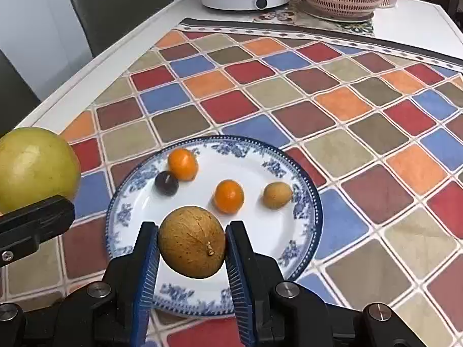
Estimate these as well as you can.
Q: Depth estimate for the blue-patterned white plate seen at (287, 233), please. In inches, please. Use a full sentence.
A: The estimated depth of the blue-patterned white plate seen at (287, 233) from the camera is 11.1 inches.
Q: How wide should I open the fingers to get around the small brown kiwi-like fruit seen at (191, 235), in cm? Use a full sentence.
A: A grasp on the small brown kiwi-like fruit seen at (191, 235) requires a jaw opening of about 2.4 centimeters.
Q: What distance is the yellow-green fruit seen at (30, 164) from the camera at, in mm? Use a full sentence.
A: The camera is separated from the yellow-green fruit seen at (30, 164) by 125 millimeters.
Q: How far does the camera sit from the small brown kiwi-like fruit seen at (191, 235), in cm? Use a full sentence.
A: The small brown kiwi-like fruit seen at (191, 235) appears at a camera distance of 10.7 centimeters.
